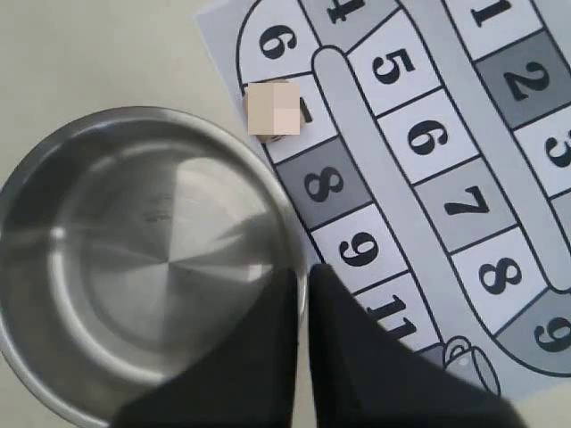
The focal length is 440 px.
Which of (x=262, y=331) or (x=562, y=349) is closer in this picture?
(x=262, y=331)

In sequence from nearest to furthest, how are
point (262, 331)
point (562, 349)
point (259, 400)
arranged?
point (259, 400)
point (262, 331)
point (562, 349)

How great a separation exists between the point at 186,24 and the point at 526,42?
207mm

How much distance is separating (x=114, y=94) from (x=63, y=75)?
3.6 cm

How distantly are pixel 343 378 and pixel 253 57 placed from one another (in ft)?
0.802

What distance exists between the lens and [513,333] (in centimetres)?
26.2

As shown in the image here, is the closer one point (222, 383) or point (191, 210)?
point (222, 383)

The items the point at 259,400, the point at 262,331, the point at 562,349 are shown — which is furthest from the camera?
the point at 562,349

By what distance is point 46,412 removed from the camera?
0.285 metres

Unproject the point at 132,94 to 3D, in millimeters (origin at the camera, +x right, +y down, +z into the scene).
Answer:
(-97, -66, 283)

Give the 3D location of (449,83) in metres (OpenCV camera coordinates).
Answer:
(0.099, -0.068, 0.267)

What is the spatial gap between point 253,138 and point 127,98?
0.282 feet

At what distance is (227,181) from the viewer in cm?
27.4

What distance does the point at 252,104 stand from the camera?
0.251 meters

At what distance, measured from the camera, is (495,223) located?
264mm

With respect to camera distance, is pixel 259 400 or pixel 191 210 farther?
pixel 191 210

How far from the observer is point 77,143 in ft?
0.828

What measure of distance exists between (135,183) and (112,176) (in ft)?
0.046

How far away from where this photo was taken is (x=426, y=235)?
26.7cm

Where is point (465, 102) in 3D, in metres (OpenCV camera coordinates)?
(0.109, -0.057, 0.266)

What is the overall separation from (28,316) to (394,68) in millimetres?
264

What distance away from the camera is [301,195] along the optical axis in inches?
10.80

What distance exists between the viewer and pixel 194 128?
0.772 ft
